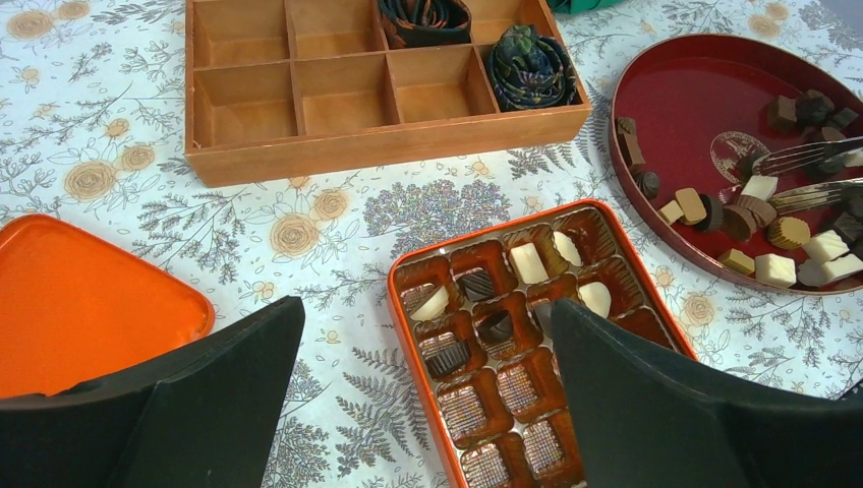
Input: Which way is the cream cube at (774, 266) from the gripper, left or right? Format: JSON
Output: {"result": "right"}
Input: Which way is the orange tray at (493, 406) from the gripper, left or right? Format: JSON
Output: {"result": "right"}
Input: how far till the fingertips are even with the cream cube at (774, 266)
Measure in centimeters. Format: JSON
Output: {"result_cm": 15.0}
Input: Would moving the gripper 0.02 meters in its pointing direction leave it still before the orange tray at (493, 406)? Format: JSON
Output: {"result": true}
